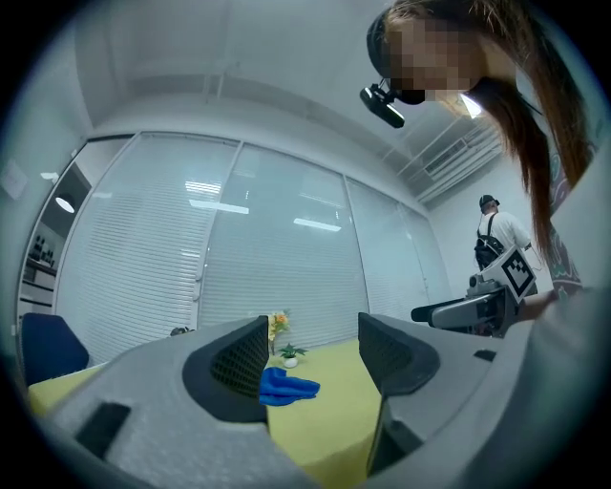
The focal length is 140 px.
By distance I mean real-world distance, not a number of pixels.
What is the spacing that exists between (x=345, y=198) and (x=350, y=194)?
0.437ft

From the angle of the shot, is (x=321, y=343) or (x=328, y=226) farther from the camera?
(x=328, y=226)

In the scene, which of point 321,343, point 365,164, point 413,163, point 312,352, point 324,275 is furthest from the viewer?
point 413,163

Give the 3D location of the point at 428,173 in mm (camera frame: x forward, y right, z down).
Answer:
(2001, 2090, -1278)

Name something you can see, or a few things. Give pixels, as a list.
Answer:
- blue towel (287, 386)

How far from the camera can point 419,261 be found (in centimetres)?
161.4

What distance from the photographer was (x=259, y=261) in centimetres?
79.0

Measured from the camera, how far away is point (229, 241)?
2.475 feet

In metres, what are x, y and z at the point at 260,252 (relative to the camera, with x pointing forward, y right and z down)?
(0.810, -0.296, 0.046)

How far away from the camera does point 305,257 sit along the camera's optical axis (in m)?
0.928

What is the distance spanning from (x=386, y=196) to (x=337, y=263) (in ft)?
4.704

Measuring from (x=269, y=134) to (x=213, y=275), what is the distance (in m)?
1.459

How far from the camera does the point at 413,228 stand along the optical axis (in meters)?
1.880

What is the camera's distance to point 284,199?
103.7 cm

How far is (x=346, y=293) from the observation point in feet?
3.126

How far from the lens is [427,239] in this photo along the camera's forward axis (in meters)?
2.015

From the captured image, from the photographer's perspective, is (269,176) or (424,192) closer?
(269,176)

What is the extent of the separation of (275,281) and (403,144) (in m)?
2.925
